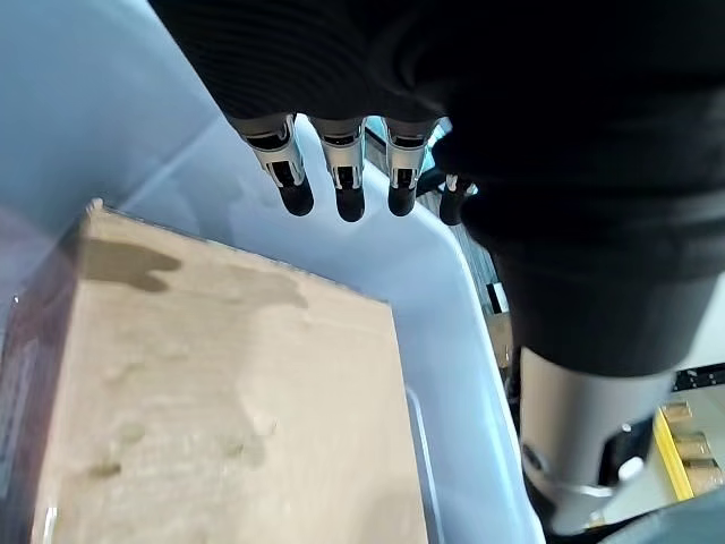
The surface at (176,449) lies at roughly 0.170 meters from the camera.
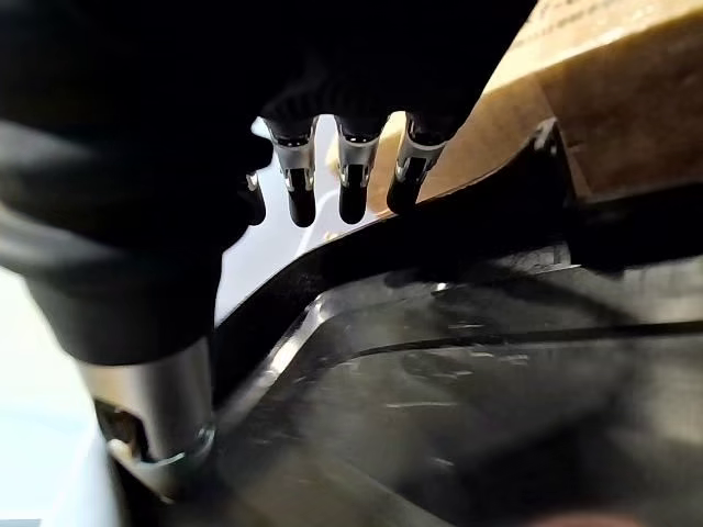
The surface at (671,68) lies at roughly 0.107 meters from the camera.
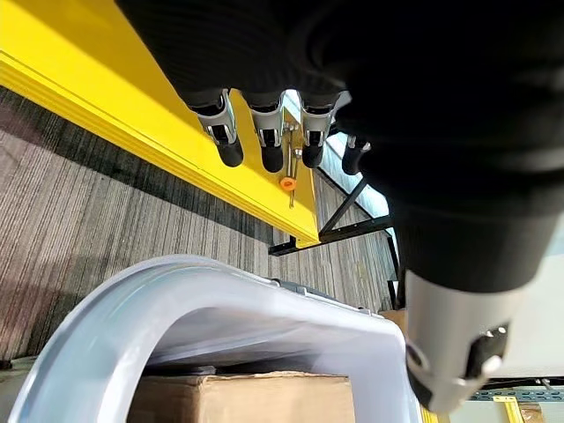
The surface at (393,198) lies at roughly 0.061 meters from the camera.
